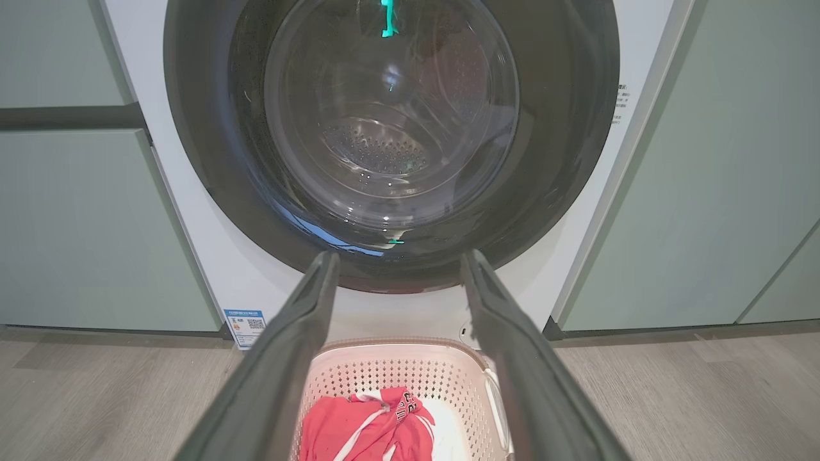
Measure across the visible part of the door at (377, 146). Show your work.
Actual size ≈ 48.4 cm
Endpoints: (183, 146), (602, 146)
Size in pixels = 602 - 183 = 419 px
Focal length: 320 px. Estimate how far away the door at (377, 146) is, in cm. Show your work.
Depth = focal length * actual size / size in pixels = 320 * 48.4 / 419 = 37.0 cm
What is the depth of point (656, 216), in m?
0.481
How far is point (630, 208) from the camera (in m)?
0.468
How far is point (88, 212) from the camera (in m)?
0.445
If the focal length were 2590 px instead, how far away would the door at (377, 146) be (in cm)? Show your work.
Depth = focal length * actual size / size in pixels = 2590 * 48.4 / 419 = 299.2 cm
